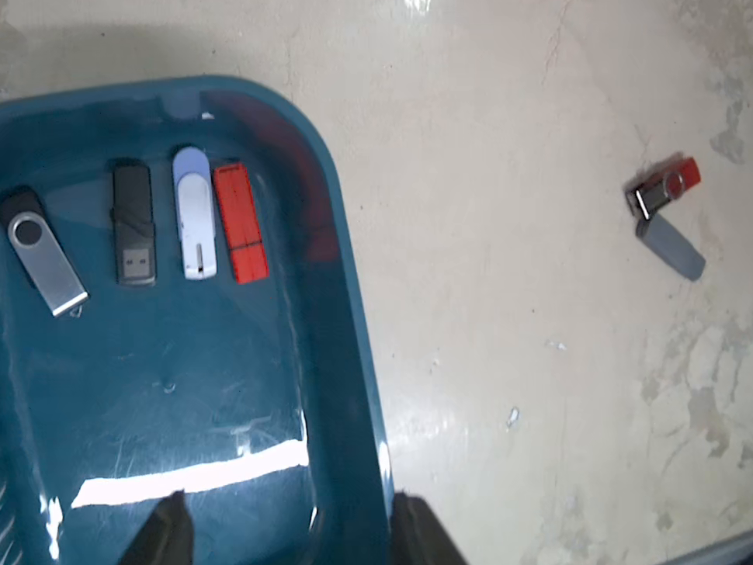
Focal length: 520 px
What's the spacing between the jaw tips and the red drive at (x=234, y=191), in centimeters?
18.0 cm

